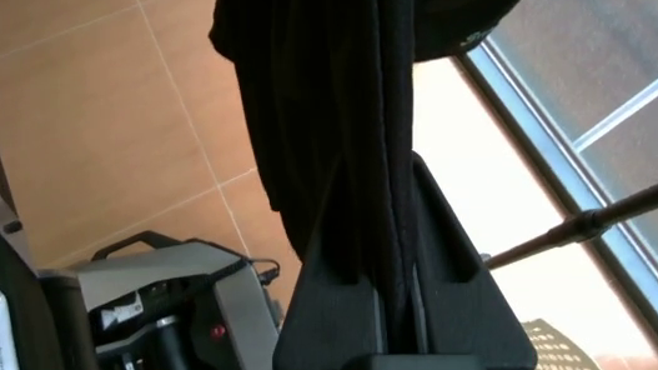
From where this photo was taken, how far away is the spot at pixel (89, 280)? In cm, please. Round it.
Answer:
Roughly 98 cm.
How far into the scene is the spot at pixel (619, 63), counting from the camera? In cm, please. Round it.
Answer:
Roughly 104 cm.
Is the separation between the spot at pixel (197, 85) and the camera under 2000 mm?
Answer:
Yes.
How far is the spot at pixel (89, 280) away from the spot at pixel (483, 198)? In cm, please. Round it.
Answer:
Roughly 110 cm.
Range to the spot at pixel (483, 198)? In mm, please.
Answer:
Roughly 1252 mm.
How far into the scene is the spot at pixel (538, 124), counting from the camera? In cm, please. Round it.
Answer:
Roughly 130 cm.
